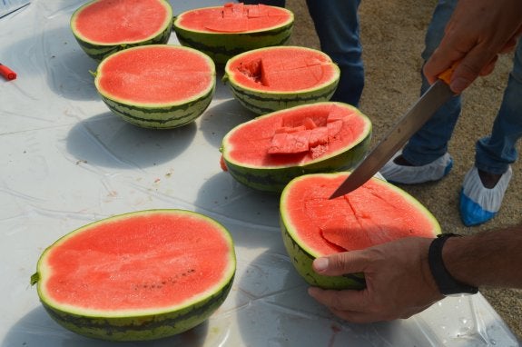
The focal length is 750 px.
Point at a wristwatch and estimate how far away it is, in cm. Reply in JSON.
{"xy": [442, 271], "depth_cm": 96.6}
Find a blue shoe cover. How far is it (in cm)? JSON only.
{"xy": [481, 198], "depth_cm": 192.1}
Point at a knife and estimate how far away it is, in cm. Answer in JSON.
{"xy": [399, 133], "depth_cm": 108.4}
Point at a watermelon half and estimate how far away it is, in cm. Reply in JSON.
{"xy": [138, 275], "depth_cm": 100.6}
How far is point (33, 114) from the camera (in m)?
1.445
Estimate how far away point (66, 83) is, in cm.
154.8
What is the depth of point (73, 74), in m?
1.583
